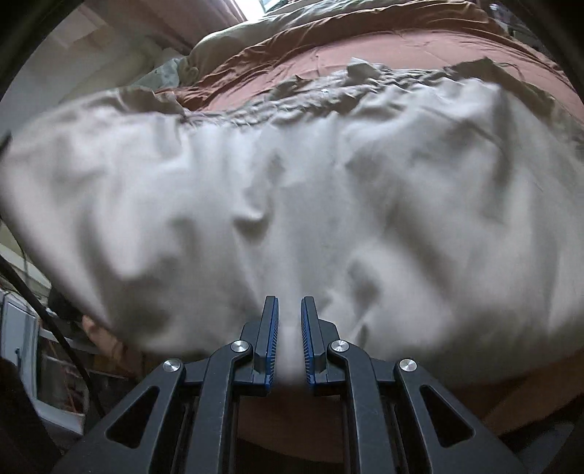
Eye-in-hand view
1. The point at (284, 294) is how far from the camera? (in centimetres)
12.3 centimeters
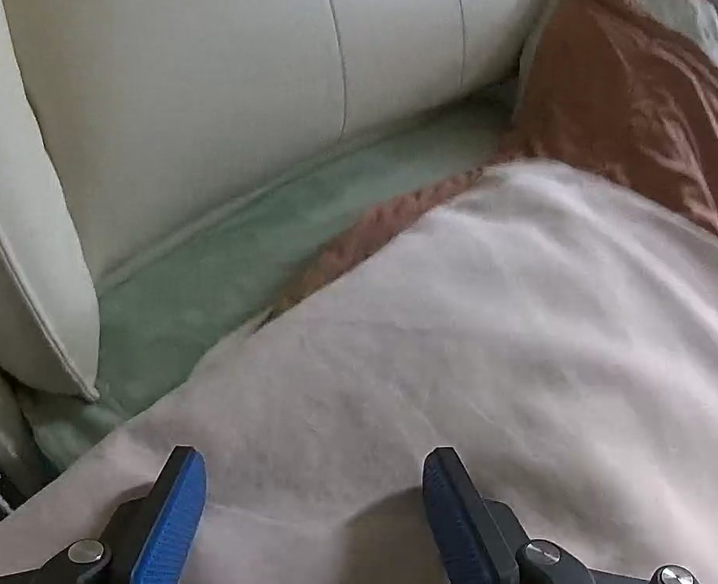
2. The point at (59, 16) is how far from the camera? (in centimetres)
20.5 centimeters
